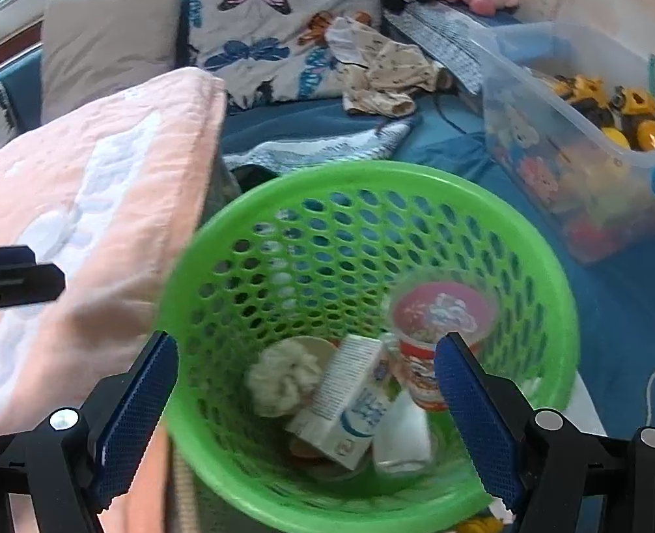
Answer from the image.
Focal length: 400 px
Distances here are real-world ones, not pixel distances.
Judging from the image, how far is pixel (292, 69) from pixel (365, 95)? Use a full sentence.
The Euclidean distance from pixel (292, 69) to pixel (365, 95) measures 9.2 inches.
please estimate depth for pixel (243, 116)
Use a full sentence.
The distance between the lens and pixel (243, 116) is 39.9 inches.
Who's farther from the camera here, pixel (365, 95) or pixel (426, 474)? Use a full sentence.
Given pixel (365, 95) and pixel (426, 474), the farther one from the lens is pixel (365, 95).
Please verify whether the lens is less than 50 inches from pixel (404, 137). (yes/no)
yes
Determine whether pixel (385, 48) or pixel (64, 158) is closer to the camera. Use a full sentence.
Between pixel (64, 158) and pixel (385, 48), the nearer to the camera turns out to be pixel (64, 158).
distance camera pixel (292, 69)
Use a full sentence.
Looking through the camera, pixel (292, 69) is about 39.2 inches away.
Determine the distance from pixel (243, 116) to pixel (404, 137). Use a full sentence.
The segment joining pixel (243, 116) and pixel (404, 137) has a length of 17.8 inches.
